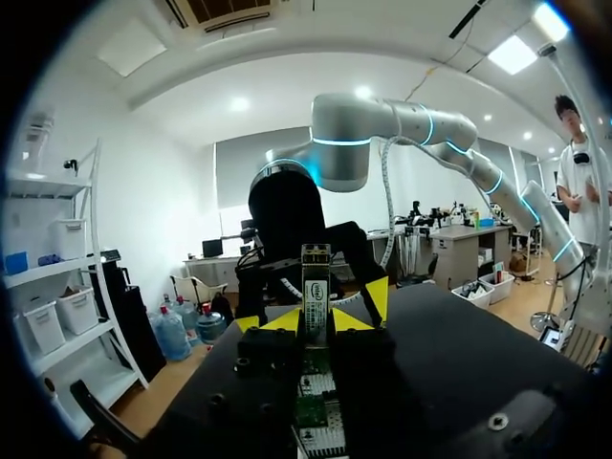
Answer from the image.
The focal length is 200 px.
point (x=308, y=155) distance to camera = 12.4 inches
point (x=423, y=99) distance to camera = 81.3 inches
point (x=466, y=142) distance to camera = 15.1 inches
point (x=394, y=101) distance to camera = 11.6 inches
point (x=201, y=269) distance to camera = 106.9 inches
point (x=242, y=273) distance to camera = 7.6 inches
